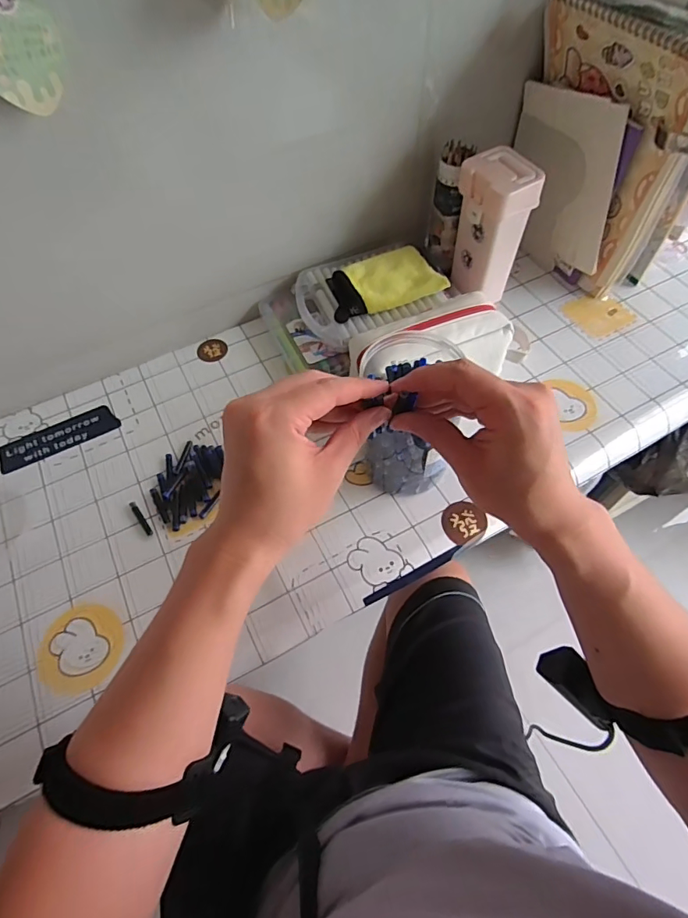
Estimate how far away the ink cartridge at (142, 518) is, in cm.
51.2
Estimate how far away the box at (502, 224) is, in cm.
59.9
